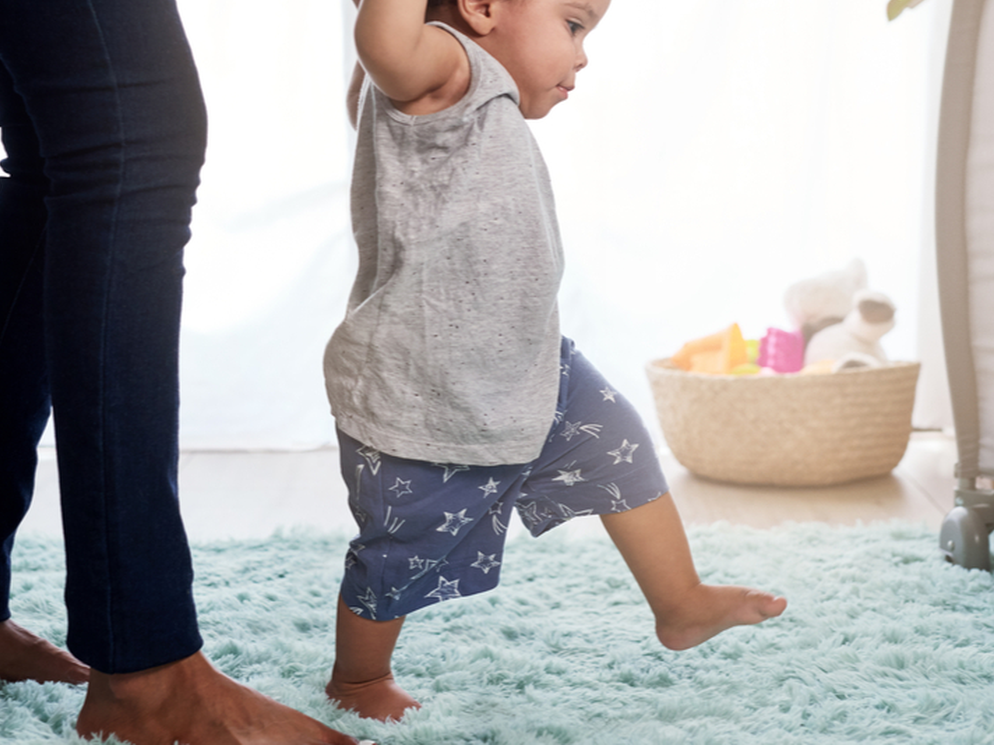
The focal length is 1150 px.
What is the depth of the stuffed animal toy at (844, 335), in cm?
191.4
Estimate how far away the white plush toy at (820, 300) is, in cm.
196.4
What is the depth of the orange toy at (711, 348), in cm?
194.9
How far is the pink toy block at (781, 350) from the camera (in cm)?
192.5
